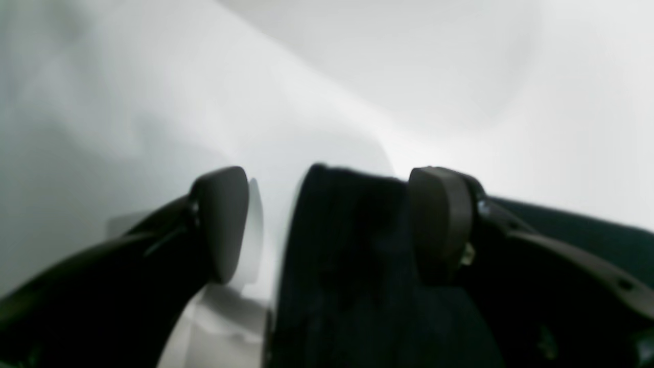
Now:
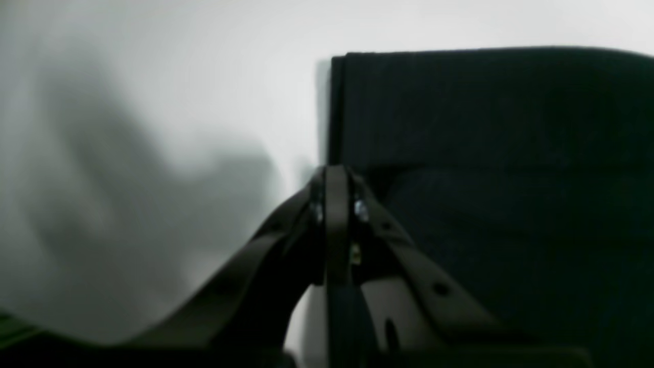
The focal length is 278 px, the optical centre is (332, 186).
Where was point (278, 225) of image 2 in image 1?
on the gripper
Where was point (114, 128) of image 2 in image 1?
out of view
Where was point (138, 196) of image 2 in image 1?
out of view
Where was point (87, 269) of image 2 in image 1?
out of view
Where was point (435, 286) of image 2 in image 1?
on the gripper
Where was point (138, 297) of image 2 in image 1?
out of view
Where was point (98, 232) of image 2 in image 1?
out of view
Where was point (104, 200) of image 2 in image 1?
out of view
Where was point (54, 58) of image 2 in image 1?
out of view
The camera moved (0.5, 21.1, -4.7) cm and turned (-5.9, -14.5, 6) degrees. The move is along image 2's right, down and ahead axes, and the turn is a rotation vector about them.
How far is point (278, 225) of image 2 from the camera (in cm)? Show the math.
Match in image 1: it moves with the camera, so can't triangulate
Estimated depth ≈ 8.7 cm
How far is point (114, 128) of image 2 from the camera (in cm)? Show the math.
Match in image 1: out of view, so can't triangulate
Estimated depth ≈ 21.3 cm
